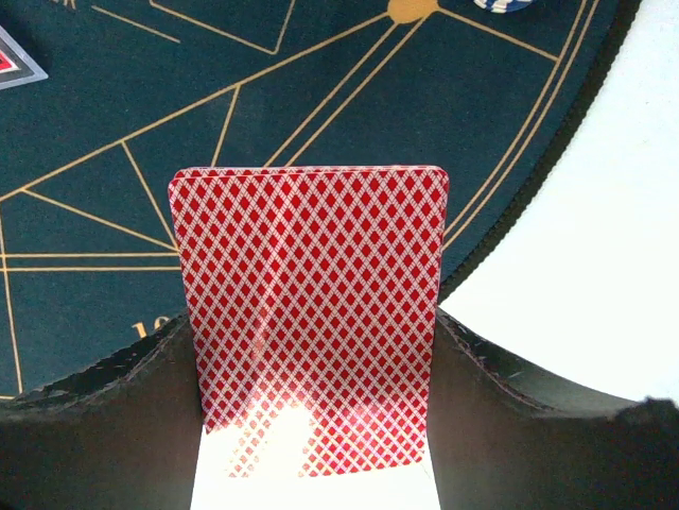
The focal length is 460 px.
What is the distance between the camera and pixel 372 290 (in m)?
0.112

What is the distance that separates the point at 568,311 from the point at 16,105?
0.287 metres

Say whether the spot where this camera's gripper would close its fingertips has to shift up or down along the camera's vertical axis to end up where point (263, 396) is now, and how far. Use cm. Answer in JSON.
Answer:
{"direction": "down", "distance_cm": 1.9}

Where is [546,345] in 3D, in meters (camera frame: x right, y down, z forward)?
(0.108, 0.047, 0.243)

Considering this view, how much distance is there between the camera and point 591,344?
0.244 metres

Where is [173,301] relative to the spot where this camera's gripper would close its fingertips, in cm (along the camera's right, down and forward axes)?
(-7.6, 0.6, 8.0)

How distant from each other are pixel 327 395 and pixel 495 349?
0.045m

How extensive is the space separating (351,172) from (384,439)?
0.074 meters

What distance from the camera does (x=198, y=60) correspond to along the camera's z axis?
201 millimetres

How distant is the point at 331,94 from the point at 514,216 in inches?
4.05

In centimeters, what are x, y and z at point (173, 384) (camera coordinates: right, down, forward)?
(-3.7, 2.9, 10.1)

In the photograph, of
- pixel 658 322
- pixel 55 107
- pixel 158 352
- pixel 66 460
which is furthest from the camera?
pixel 658 322

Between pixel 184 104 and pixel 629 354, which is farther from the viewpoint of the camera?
pixel 629 354

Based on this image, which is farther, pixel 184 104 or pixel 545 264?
pixel 545 264

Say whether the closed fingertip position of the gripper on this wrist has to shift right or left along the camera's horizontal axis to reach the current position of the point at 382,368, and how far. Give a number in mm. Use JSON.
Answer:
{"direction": "right", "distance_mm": 20}

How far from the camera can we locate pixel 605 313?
23.9 cm

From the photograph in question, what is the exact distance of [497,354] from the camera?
98 mm

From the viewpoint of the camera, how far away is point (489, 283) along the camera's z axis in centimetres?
23.3

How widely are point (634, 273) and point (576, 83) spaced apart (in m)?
0.099

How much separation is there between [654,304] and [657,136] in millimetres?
84

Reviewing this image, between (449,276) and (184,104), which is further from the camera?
(449,276)

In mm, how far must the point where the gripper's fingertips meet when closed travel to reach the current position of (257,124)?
102

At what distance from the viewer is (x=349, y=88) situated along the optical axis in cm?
20.5

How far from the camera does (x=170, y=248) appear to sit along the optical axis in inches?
8.76

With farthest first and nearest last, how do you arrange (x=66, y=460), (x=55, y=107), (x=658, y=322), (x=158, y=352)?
(x=658, y=322)
(x=55, y=107)
(x=158, y=352)
(x=66, y=460)

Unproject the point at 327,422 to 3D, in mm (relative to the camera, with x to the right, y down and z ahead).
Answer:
(-3, 45, 123)

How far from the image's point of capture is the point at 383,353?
11.7 centimetres
